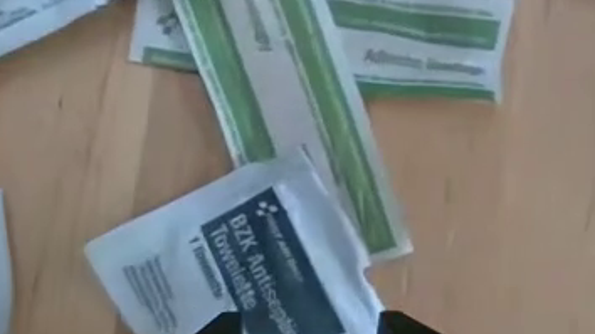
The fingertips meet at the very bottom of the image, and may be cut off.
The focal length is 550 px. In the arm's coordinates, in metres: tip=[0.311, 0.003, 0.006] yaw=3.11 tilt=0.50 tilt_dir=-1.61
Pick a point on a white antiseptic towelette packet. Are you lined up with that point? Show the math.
White antiseptic towelette packet: pixel (237, 277)
Where the gripper would land: (309, 328)
Offset right in the image ≈ -0.016 m
Offset up in the image ≈ 0.012 m
Image right, in the arm's axes = (cos(yaw), sin(yaw)) = (cos(3.11), sin(3.11)) = (-1.000, 0.032)
Image up, in the arm's axes = (-sin(yaw), cos(yaw)) = (-0.032, -1.000)
Move = offset right × image right + offset up × image up = -0.016 × (-1.000, 0.032) + 0.012 × (-0.032, -1.000) = (0.016, -0.013) m
New position = tip + move = (0.311, 0.003) + (0.016, -0.013) = (0.327, -0.010) m
Length of the move = √(0.016² + (-0.013)²) = 0.021 m
Lined up (within 0.02 m)? 0.021 ≥ 0.02, so no
